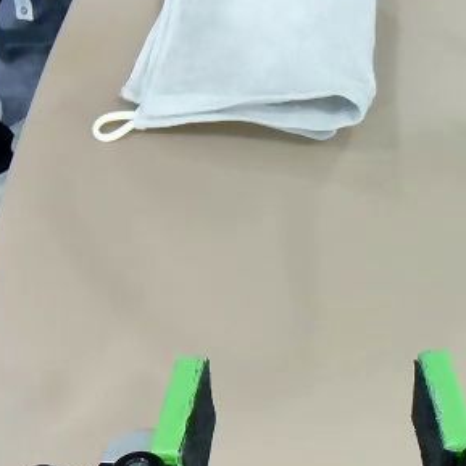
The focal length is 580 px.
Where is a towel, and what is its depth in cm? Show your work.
Pixel: (262, 41)
Edges: (144, 47), (373, 47)
Size in the image = 373 - 144 = 229 px
Physical size ≈ 19.5 cm
Distance = focal length * physical size / size in the image = 580 * 19.5 / 229 = 49.4 cm
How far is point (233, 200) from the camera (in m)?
0.42
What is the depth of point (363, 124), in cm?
45.4
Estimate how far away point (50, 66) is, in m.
0.46
